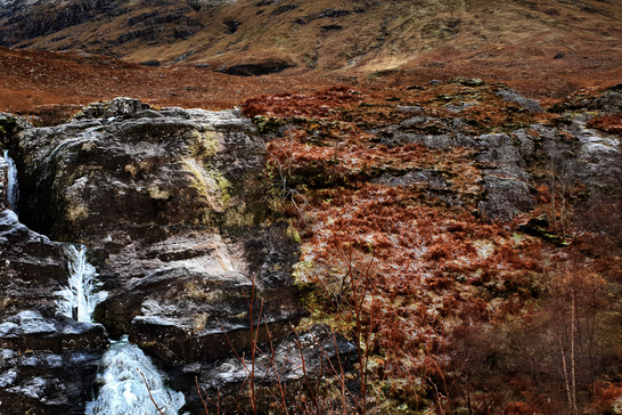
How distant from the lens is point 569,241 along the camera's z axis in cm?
2041

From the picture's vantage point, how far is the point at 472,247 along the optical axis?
20.1m

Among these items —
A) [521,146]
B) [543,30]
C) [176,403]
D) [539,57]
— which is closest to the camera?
[176,403]

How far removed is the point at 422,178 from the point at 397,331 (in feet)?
34.4

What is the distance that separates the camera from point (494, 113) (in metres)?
30.7

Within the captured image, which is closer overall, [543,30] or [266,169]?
[266,169]

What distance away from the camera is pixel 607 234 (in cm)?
1619

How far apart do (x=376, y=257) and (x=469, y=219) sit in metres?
5.94

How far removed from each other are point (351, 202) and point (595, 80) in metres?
33.8

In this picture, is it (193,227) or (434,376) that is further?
(193,227)

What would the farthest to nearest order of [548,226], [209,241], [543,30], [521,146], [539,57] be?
[543,30]
[539,57]
[521,146]
[548,226]
[209,241]

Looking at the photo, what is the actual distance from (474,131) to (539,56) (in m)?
42.5

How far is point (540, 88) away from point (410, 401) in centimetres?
3487

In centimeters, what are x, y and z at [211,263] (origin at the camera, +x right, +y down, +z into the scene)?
(-382, 215, 1670)

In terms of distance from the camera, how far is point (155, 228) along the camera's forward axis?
17.2 meters

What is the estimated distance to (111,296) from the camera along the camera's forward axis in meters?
14.7

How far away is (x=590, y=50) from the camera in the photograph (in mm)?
62720

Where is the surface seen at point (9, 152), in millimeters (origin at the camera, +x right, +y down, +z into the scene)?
(-14129, -2589, 19872)

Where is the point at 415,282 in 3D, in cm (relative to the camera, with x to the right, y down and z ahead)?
(415, 300, 1821)

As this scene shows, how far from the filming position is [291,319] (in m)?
15.8

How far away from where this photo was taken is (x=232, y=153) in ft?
71.3

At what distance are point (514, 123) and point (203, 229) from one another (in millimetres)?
21524

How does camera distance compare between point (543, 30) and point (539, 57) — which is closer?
point (539, 57)
